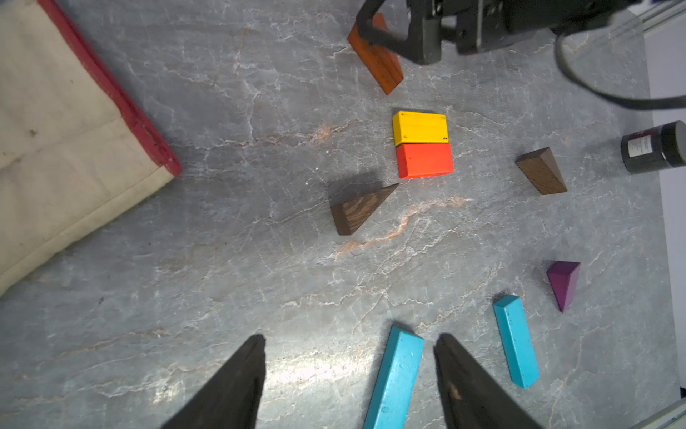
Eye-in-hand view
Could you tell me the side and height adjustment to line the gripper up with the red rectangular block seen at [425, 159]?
right by 80 mm; up by 22 mm
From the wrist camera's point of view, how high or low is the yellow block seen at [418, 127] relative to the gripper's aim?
up by 49 mm
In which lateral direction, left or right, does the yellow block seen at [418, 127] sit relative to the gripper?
right
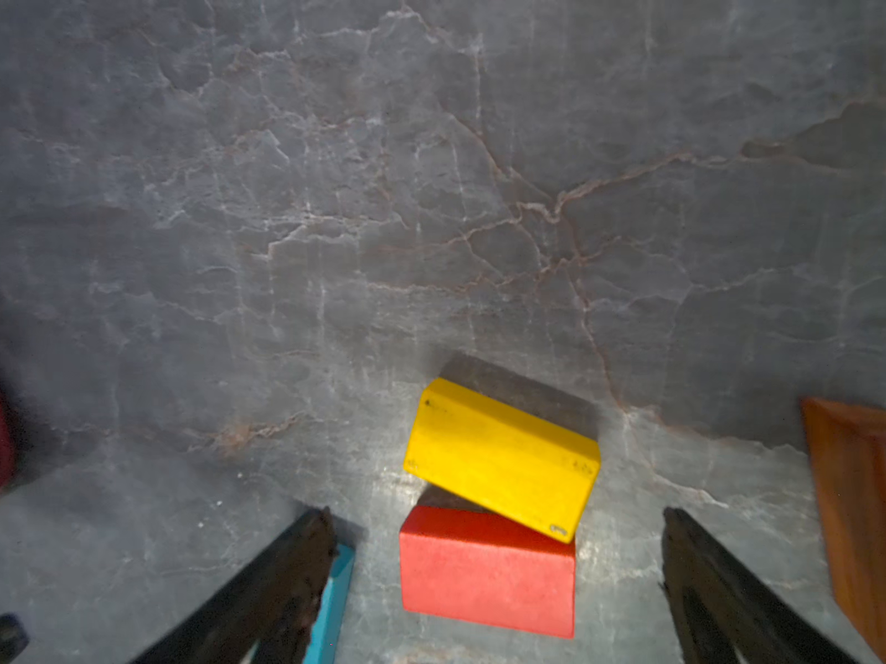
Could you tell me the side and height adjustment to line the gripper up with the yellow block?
right by 2 mm; up by 1 mm
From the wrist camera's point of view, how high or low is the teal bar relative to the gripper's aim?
down by 75 mm
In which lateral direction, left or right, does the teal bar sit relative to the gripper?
left
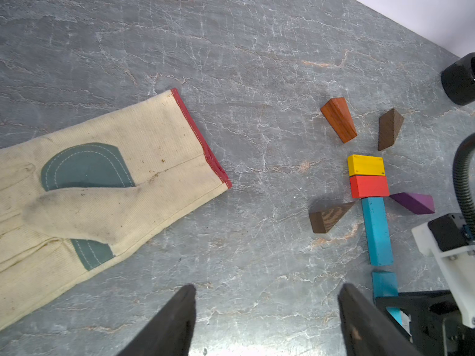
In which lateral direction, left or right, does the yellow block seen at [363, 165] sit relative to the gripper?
right
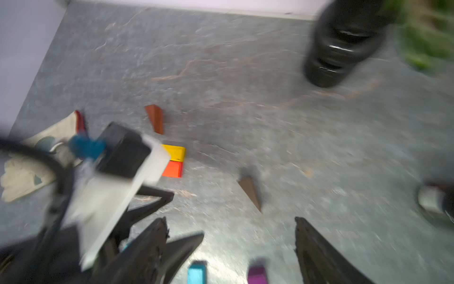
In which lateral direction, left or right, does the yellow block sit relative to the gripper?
left
